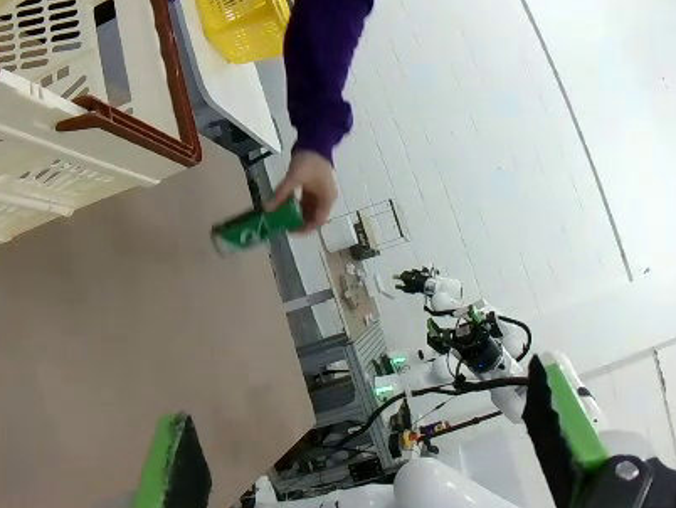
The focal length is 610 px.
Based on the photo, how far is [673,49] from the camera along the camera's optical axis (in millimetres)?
3792

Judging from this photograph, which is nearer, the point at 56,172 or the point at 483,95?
the point at 56,172

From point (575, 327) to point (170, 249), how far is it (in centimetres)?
388.2

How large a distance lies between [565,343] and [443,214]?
4.306 ft

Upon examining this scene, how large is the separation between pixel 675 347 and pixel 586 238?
3.461 ft

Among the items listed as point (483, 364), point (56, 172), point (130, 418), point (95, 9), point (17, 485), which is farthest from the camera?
point (483, 364)

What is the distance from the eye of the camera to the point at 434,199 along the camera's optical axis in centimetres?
440.8

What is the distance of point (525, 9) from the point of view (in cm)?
411.6

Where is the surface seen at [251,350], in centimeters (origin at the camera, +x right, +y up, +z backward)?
(-14.7, -16.4, -101.5)

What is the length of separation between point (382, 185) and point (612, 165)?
170.9 cm

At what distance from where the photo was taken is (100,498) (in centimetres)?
49.9

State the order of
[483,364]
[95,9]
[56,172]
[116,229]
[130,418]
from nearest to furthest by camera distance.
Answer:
[56,172] < [95,9] < [130,418] < [116,229] < [483,364]

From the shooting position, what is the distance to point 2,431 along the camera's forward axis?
412mm

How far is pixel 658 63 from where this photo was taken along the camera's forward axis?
3.83 meters

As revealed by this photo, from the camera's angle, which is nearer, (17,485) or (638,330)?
(17,485)

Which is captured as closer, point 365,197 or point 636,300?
point 636,300

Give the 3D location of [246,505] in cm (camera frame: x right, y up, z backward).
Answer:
(-16.9, -46.1, -104.3)

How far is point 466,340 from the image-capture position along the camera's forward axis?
1.22 m

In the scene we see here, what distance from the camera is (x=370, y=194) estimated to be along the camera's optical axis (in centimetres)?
455.9

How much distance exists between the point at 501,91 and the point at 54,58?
13.493ft

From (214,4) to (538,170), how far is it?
3.28m

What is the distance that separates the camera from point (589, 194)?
13.309 feet

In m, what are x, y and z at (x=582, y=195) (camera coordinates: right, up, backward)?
(1.741, 0.413, -4.078)
